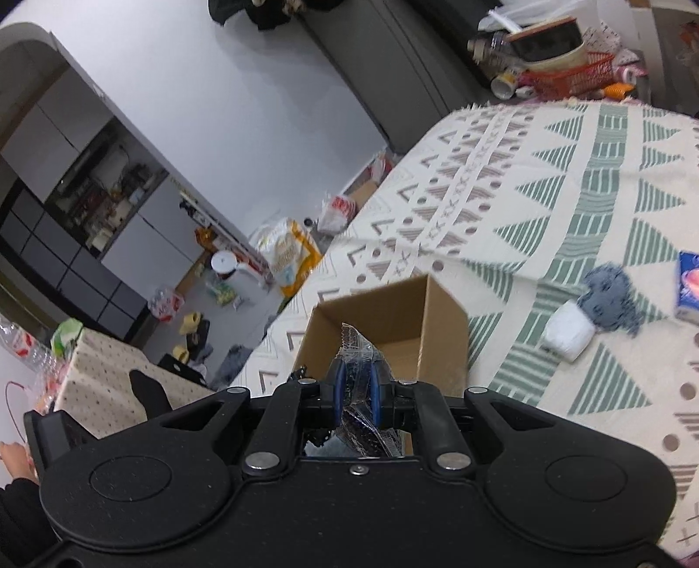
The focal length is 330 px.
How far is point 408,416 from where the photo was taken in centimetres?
9.1

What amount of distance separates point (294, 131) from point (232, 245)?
2.143 feet

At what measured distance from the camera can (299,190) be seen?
56.33 inches

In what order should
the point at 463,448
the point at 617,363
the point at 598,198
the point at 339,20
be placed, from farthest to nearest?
the point at 339,20
the point at 598,198
the point at 617,363
the point at 463,448

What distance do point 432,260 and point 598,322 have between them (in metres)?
0.221

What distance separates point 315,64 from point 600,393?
5.362 feet

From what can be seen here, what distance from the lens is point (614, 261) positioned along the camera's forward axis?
24.9cm

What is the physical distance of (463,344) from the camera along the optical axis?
0.287 metres

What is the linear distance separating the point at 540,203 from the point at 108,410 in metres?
0.841

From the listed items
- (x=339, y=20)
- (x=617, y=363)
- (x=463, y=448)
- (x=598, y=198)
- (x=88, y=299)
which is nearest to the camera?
(x=463, y=448)

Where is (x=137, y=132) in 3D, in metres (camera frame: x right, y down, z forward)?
(-0.888, -0.621, 0.973)

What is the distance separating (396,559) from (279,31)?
5.473 ft

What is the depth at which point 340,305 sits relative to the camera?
354 mm

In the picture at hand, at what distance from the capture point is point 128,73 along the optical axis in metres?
0.814

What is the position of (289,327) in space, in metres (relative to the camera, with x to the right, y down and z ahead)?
(-0.112, 0.064, 0.515)

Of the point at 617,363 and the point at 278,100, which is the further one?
the point at 278,100

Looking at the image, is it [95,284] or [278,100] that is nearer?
[278,100]

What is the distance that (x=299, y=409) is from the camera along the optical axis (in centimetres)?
8.0

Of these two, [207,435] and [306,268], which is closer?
[207,435]

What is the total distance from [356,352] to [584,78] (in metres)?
0.642

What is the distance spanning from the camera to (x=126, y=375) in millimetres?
595

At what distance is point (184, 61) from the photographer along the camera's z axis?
0.938 metres

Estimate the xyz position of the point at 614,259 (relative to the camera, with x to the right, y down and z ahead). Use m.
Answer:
(0.253, -0.028, 0.249)
